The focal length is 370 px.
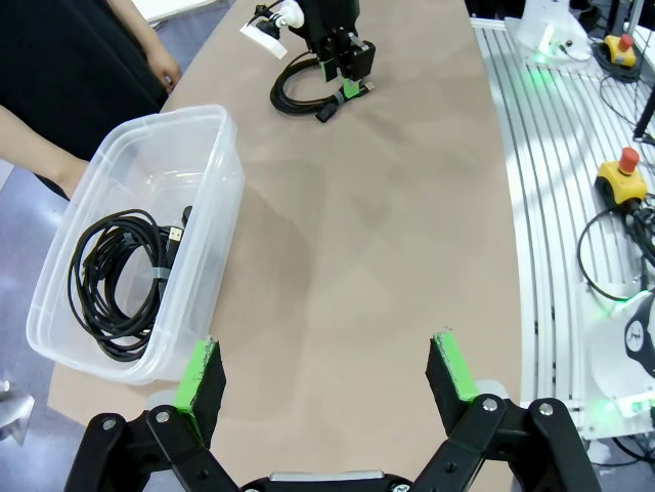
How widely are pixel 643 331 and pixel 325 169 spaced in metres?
0.460

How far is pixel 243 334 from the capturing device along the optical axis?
0.401 meters

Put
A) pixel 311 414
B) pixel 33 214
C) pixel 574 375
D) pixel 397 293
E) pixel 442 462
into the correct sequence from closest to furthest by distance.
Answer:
pixel 442 462 → pixel 311 414 → pixel 397 293 → pixel 574 375 → pixel 33 214

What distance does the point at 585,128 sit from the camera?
0.633m

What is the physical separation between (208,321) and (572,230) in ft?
1.918

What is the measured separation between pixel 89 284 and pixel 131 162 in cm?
20.0

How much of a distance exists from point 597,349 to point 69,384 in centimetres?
75.0

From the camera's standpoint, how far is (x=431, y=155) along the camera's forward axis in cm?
47.3

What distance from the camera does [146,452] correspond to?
87 millimetres

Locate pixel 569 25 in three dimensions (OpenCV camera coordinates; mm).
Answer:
(610, -572, 662)

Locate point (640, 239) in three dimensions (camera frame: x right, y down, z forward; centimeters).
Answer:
(54.0, -2.3, 47.7)

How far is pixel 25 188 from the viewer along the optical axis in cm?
217.0

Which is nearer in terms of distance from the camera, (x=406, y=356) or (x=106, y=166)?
(x=406, y=356)

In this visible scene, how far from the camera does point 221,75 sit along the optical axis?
25.74 inches

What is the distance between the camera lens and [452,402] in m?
0.106

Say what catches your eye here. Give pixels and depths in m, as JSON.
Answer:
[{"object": "bin", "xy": [220, 154], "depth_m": 0.383}]

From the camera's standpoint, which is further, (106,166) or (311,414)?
(106,166)

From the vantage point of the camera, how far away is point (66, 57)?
1.633 feet
